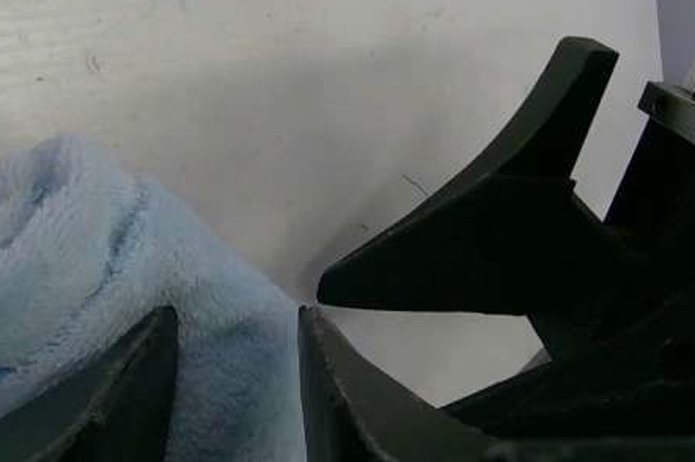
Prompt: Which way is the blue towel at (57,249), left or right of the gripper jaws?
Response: left

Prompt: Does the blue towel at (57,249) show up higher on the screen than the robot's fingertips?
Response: yes

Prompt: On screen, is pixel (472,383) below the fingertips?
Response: yes

